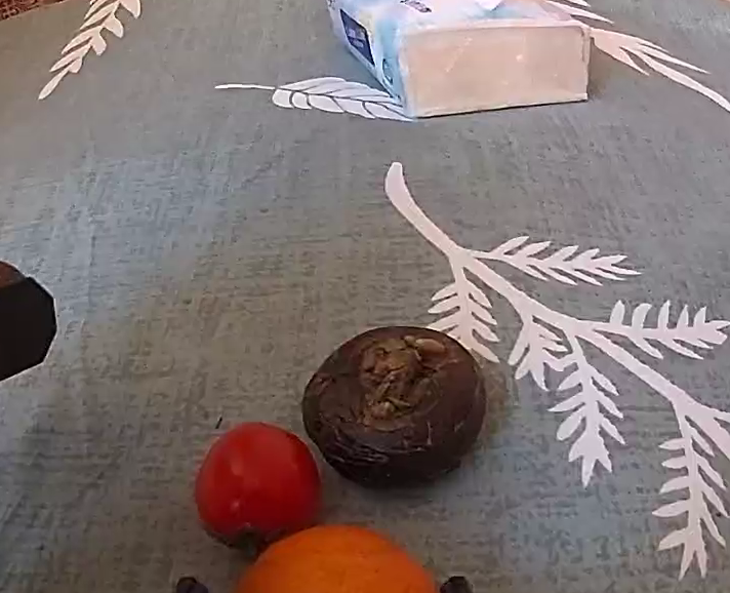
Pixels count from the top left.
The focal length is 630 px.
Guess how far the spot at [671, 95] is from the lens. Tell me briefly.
Estimated at 0.292 m.
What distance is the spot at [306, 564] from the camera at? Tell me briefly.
It's 0.097 m away.
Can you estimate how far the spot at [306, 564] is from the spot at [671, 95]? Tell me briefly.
Somewhere around 0.301 m.
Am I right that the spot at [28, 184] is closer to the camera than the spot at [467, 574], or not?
no
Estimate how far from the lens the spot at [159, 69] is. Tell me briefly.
Looks like 0.342 m.
